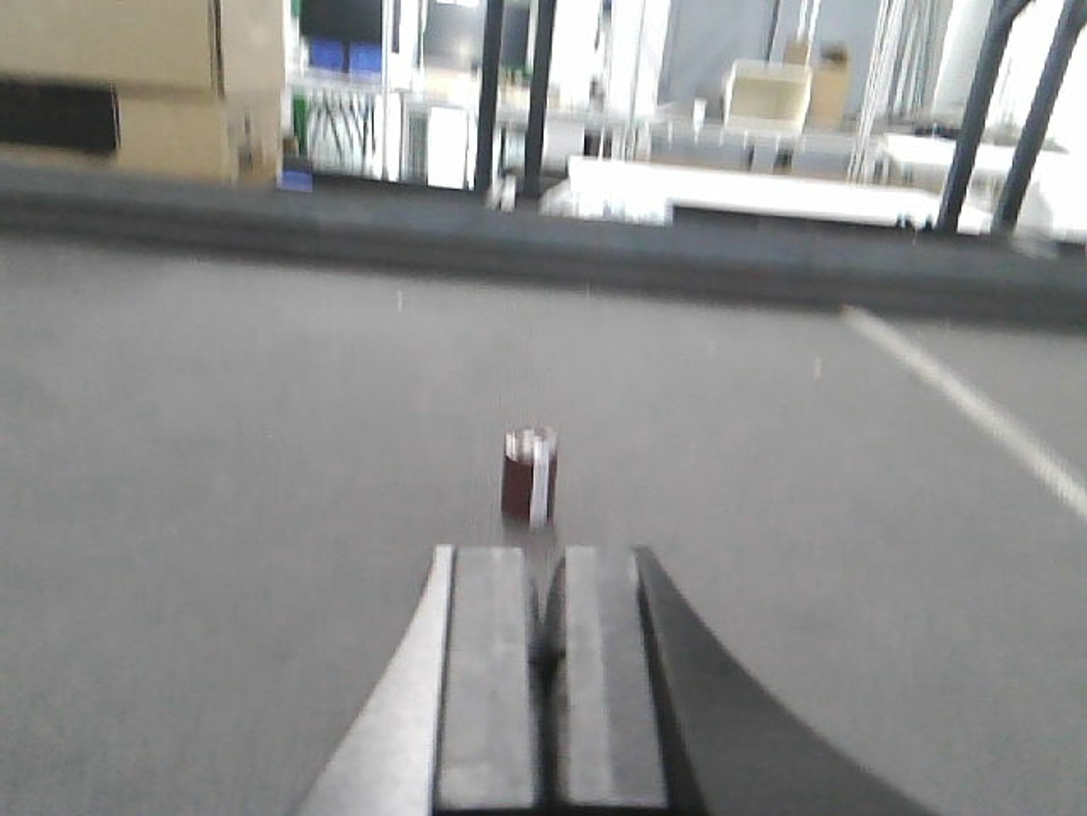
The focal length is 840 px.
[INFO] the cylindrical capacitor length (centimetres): 5.1
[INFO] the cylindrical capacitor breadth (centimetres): 2.8
